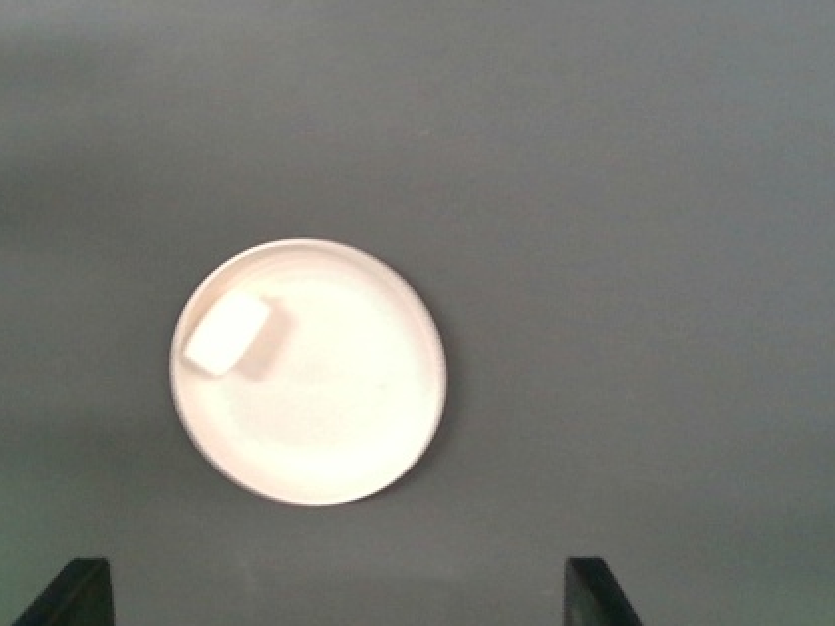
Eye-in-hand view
> Relative to the bun, is the camera's pointing error a leftward one?
no
> Shooting from very close at one fixed distance, which of the round cream plate at <341, 413> or the bun would need fewer photos stitched together to cover all of it?
the bun
> If the goal is to get the bun farther from the photo's vertical midline, should I tap its left or right side?
right
